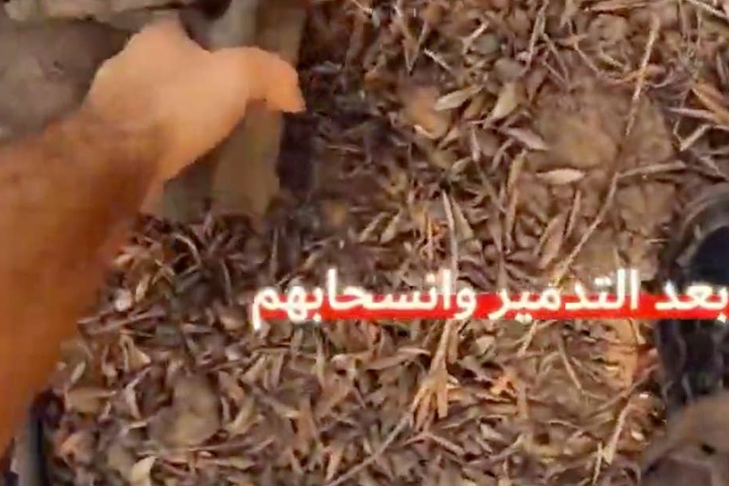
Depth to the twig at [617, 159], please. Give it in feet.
5.0
